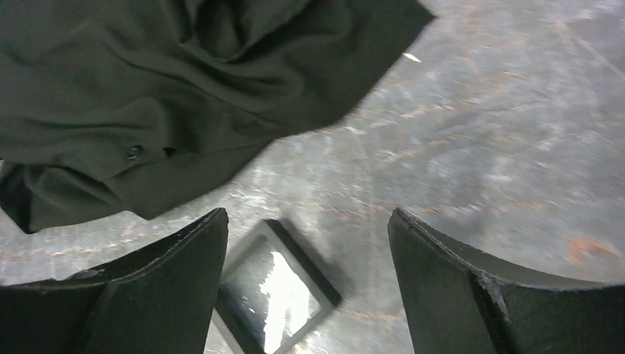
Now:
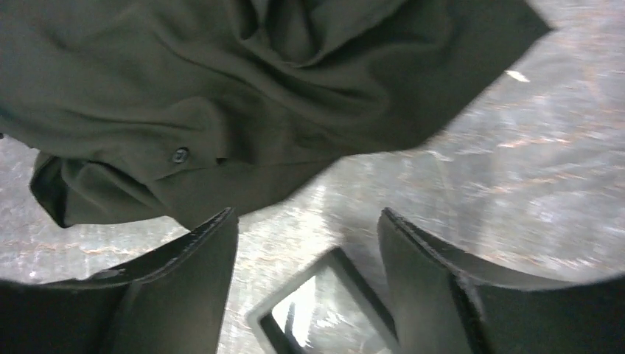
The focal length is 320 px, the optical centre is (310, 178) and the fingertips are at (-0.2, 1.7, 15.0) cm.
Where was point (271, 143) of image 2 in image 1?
[213, 133]
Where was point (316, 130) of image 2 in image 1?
[250, 118]
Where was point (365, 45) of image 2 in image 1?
[282, 40]
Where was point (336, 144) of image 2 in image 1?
[267, 129]
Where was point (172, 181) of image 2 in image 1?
[127, 176]
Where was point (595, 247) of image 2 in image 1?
[481, 193]
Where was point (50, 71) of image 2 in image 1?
[10, 85]
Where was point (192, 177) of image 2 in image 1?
[145, 171]
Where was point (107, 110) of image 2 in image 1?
[64, 116]
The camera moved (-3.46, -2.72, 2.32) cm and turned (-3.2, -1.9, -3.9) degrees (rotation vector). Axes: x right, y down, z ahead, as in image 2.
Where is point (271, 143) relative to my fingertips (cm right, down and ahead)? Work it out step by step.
Same point in image 1: (213, 133)
Lens distortion: small
With the camera's turn undone = (213, 133) rotated by (3.2, 1.9, 3.9) degrees = (227, 109)
Shift in x = 227 − 271 = -44 px
Pixels from centre = 227 − 310 = -83 px
Depth = (focal length × move right − pixels from centre × move ahead) / shift = (320 × (-3.46) − (-83) × 2.32) / (-44) = (-1107.2 − (-192.56)) / (-44) = -914.64 / (-44) = 20.8 cm
Right of the camera = (x − centre x) × depth / focal length = (271 − 310) × 20.8 / 320 = -2.5 cm
Down from the camera = (y − centre y) × depth / focal length = (143 − 178) × 20.8 / 320 = -2.3 cm
From the fingertips = (right, down, depth) − fingertips = (-2.5, -2.3, 20.8) − (-0.2, 1.7, 15.0) = (-2.3, -4.0, 5.8) cm
Between the fingers? no
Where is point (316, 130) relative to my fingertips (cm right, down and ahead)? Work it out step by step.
Same point in image 1: (250, 118)
Lens distortion: small
With the camera's turn undone = (250, 118) rotated by (3.2, 1.9, 3.9) degrees = (265, 96)
Shift in x = 265 − 316 = -51 px
Pixels from centre = 265 − 310 = -45 px
Depth = (focal length × move right − pixels from centre × move ahead) / shift = (320 × (-3.46) − (-45) × 2.32) / (-51) = (-1107.2 − (-104.4)) / (-51) = -1002.8 / (-51) = 19.7 cm
Right of the camera = (x − centre x) × depth / focal length = (316 − 310) × 19.7 / 320 = 0.4 cm
Down from the camera = (y − centre y) × depth / focal length = (130 − 178) × 19.7 / 320 = -3.0 cm
From the fingertips = (right, down, depth) − fingertips = (0.4, -3.0, 19.7) − (-0.2, 1.7, 15.0) = (0.6, -4.7, 4.7) cm
Between the fingers? no
